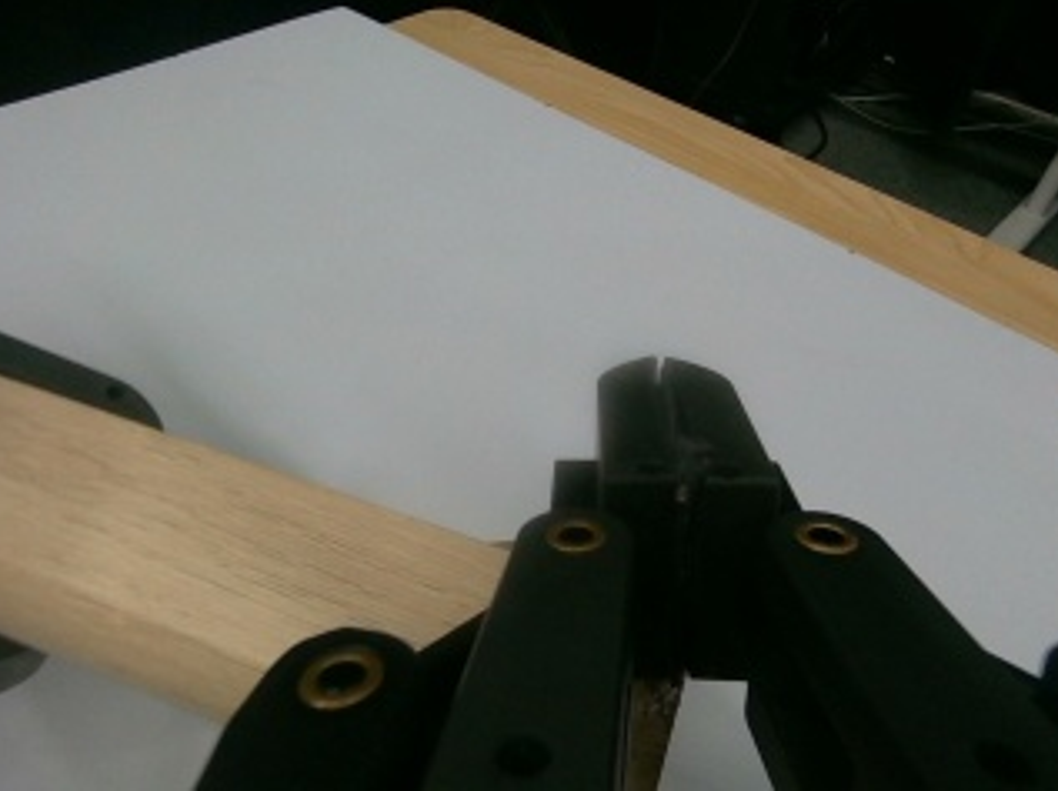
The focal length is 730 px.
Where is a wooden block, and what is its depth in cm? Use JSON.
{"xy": [88, 532], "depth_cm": 9.6}
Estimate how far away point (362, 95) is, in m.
0.427
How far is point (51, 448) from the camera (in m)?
0.102
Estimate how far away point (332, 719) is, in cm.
5.2
